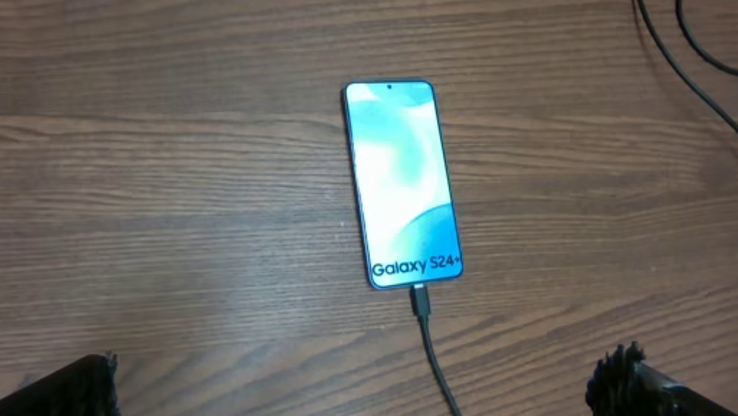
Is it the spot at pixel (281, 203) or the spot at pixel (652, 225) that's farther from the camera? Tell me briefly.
Looks like the spot at pixel (652, 225).

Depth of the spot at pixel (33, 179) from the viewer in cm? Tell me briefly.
It's about 28.6 cm away.

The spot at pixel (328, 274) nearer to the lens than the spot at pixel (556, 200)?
yes

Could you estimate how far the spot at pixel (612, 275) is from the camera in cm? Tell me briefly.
It's 41.5 cm away.

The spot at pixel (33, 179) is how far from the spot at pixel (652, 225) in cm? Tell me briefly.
Straight line: 49.9 cm.

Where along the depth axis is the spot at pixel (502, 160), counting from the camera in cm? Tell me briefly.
Roughly 40.0 cm.

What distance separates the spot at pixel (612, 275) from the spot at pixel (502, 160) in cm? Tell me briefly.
About 14.0 cm apart.

